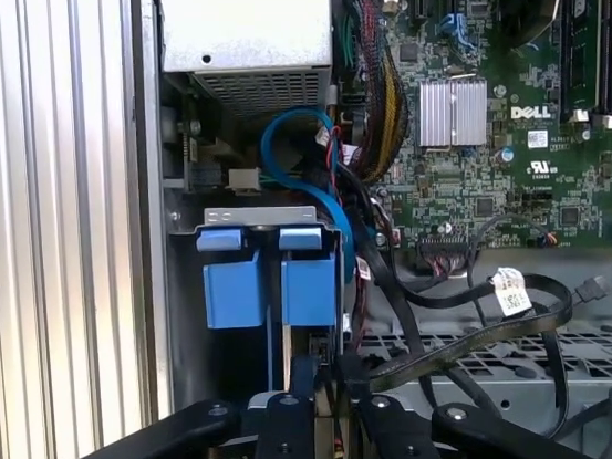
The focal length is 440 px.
- how far apart point [12, 16] and the white tag at pixel [511, 291]
Answer in mm. Leave out the unit.
= 386
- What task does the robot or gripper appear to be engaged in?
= It appears to be working on the internal parts of an opened computer.
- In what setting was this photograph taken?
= The view is of the inside of an open metal computer case.
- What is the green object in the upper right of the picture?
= A computer motherboard.
